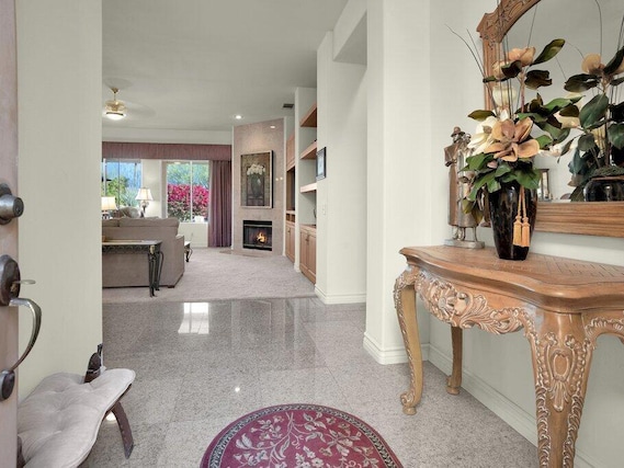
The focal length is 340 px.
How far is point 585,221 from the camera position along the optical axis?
125 centimetres

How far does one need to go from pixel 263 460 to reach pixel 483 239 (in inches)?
59.6

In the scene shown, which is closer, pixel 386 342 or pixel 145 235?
pixel 386 342

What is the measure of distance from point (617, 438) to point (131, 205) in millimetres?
10219

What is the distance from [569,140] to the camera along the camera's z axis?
1296 mm

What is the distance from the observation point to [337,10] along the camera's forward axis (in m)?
3.49

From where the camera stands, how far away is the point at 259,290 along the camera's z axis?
4291 mm

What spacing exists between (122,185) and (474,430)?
9894mm

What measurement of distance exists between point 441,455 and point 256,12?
13.1 feet

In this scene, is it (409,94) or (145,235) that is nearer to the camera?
(409,94)

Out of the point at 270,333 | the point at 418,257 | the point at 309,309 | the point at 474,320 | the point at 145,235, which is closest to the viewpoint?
the point at 474,320

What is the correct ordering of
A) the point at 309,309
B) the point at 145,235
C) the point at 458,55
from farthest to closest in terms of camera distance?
the point at 145,235, the point at 309,309, the point at 458,55

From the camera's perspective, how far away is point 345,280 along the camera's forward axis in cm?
385

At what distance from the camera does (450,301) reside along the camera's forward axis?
4.10 ft

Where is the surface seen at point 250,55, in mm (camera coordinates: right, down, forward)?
(-816, -2372, 4551)

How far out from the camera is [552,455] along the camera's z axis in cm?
90

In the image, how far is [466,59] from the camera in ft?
6.43

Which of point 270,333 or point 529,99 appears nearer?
point 529,99

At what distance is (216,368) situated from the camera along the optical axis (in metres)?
2.17

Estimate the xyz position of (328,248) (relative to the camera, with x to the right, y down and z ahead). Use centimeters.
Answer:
(18, 16, 381)

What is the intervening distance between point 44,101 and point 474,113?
1794 millimetres

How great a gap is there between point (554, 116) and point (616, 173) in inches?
11.7

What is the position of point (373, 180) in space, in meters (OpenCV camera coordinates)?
(0.44, -0.39, 2.48)
